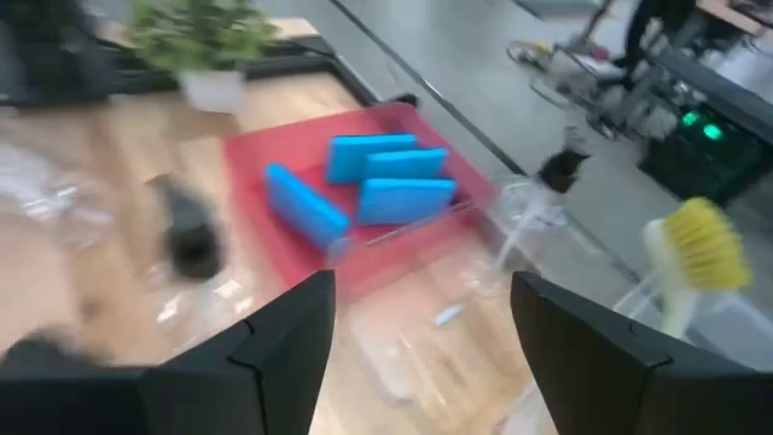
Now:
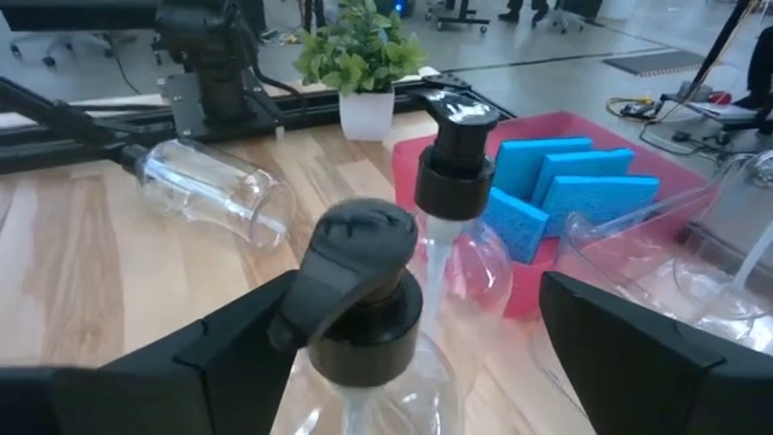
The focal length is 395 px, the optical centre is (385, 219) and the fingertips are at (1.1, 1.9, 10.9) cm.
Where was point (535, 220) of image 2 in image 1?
[335, 223]
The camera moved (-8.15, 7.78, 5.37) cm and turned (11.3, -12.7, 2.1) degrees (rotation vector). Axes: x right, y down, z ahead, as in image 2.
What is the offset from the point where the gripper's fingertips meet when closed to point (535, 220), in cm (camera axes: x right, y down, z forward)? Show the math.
Same point in image 1: (335, 223)
Lens distortion: small
Corrected for the turn = (335, 223) rotated by (-11.3, 12.7, -2.1) degrees = (425, 303)
Disparity in x = 425 - 535 = -110 px
Pixels from centre = 425 - 385 = 40 px
Depth = (focal length * move right - pixels from centre * move ahead) / disparity = (395 * (-8.15) - 40 * 5.37) / (-110) = (-3219.25 - 214.8) / (-110) = -3434.05 / (-110) = 31.2 cm
Right of the camera = (x - centre x) * depth / focal length = (535 - 385) * 31.2 / 395 = 11.8 cm
Down from the camera = (y - centre y) * depth / focal length = (220 - 219) * 31.2 / 395 = 0.1 cm
Offset = (right, down, depth) - fingertips = (11.8, 0.1, 31.2) - (1.1, 1.9, 10.9) = (10.7, -1.8, 20.3) cm
Would closing now pinch that exact spot? no
